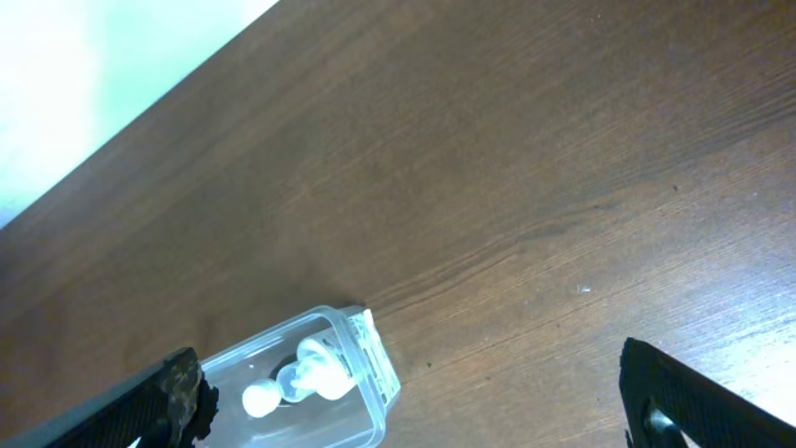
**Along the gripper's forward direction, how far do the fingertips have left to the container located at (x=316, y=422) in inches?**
10.4

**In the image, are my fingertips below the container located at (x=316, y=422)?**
no

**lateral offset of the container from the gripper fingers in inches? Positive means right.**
-3.7

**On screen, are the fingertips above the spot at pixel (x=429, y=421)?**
yes

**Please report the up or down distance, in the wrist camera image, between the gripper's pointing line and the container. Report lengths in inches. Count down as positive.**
13.5

